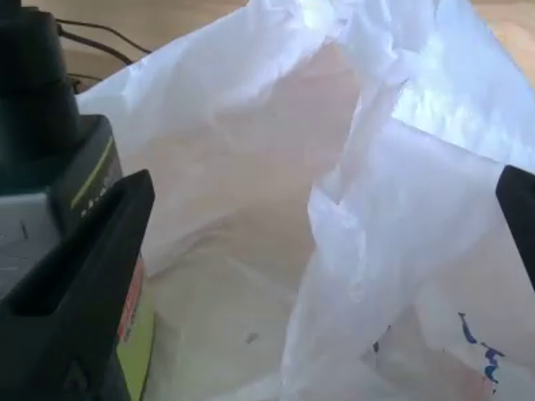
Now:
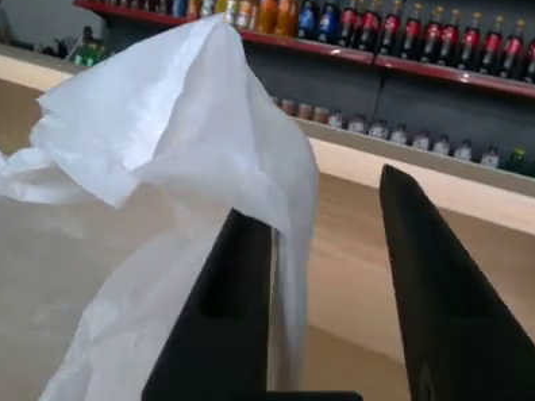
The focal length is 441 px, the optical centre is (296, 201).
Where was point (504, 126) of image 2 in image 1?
out of view
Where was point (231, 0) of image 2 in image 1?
out of view
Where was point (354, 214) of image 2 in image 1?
out of view
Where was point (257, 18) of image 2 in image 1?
out of view
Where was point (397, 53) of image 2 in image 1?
out of view
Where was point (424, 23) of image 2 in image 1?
out of view
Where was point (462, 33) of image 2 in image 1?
out of view
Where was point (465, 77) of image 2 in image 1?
out of view
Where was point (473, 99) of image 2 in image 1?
out of view
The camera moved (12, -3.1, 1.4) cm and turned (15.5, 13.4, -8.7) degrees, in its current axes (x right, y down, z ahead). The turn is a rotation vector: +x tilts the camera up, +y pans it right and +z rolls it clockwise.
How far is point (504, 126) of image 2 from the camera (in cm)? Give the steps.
In image 1: out of view, so can't triangulate
Estimated depth ~ 170.5 cm
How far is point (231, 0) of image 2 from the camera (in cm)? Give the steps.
In image 1: out of view, so can't triangulate
Estimated depth ~ 179.5 cm
